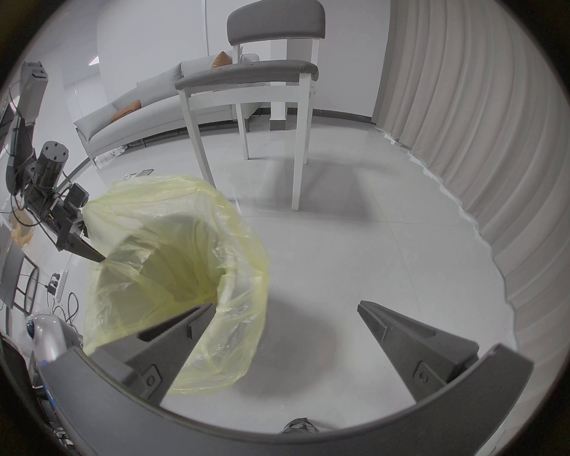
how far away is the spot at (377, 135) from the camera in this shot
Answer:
131.0 cm.
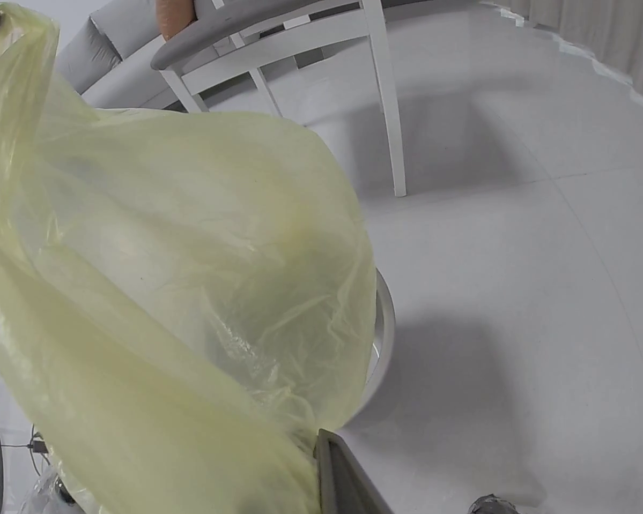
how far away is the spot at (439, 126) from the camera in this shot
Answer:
71.5 cm.
